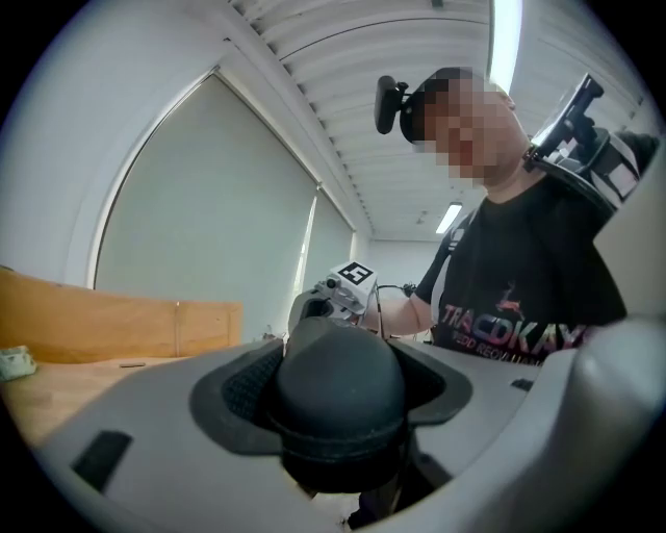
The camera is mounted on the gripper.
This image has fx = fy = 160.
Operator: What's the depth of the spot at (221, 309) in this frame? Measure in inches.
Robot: It's 30.9 in away.
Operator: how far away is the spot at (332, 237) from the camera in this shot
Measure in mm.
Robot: 2668 mm, roughly.
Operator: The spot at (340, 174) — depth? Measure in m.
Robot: Looks like 2.084 m.
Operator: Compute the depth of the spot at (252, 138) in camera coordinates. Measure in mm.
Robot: 1055 mm, roughly.
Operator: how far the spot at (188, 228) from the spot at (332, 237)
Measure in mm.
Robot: roughly 2117 mm
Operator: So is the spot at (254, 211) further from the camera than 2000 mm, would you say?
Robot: no
